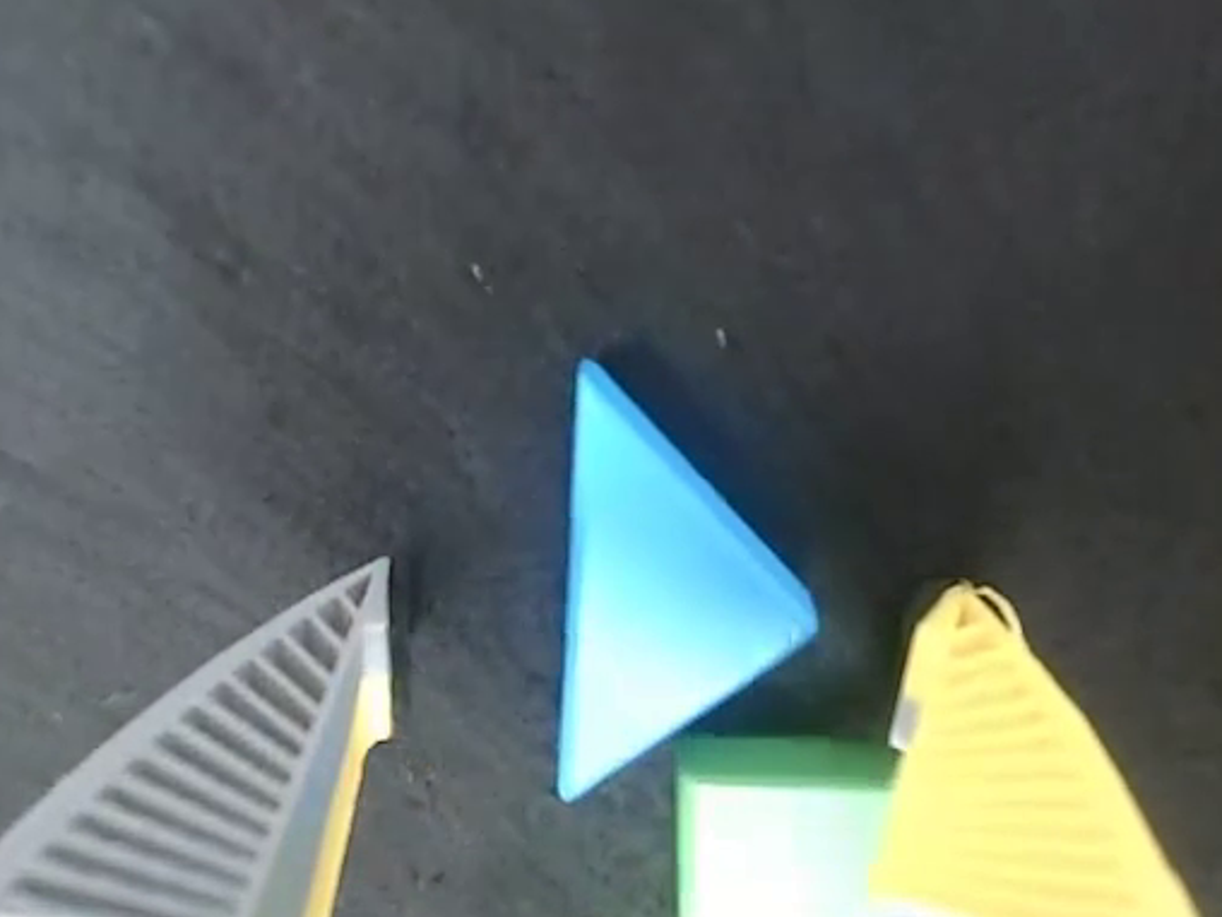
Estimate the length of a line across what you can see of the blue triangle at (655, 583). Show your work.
True span ≈ 2.2 cm
Opposite edges: (565, 579), (808, 590)
Apparent span = √((808 - 565)² + (590 - 579)²) = 243 px
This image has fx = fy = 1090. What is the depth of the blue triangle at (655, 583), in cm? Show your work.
Distance = focal length · true span / apparent span = 1090 · 2.2 / 243 = 9.9 cm
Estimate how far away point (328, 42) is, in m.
0.089
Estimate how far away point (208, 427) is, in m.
0.103
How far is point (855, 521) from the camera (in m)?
0.098
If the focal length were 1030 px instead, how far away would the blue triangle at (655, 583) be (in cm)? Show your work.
Distance = focal length · true span / apparent span = 1030 · 2.2 / 243 = 9.3 cm
